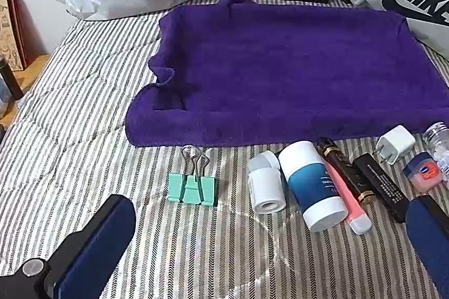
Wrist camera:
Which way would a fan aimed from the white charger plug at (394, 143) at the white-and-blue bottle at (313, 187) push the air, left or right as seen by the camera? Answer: left
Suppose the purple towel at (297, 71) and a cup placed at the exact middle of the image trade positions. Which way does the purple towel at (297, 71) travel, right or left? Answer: left
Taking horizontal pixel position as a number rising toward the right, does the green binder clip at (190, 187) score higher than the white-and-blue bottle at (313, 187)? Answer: no
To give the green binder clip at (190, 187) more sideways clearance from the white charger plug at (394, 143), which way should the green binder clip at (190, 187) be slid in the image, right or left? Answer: left
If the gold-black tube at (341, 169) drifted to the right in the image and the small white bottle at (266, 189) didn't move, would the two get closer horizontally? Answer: no
